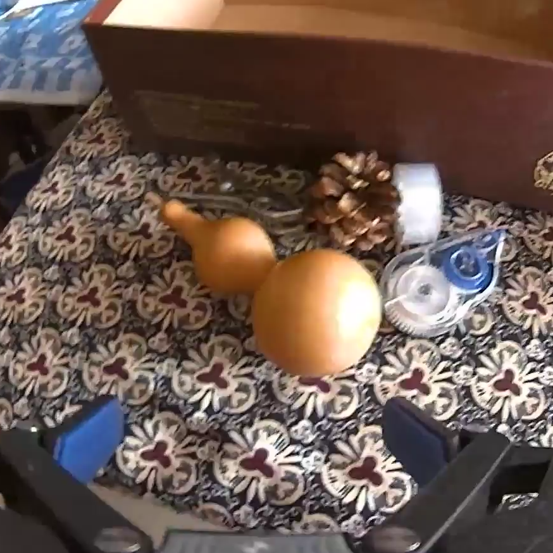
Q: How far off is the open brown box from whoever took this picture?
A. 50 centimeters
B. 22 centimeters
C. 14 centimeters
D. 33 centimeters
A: B
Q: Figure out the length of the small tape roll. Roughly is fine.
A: 4 centimeters
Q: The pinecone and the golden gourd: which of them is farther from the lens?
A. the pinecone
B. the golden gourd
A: A
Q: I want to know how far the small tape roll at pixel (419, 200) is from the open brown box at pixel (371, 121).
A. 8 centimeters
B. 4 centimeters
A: B
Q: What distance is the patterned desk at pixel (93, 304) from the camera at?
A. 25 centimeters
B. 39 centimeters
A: A
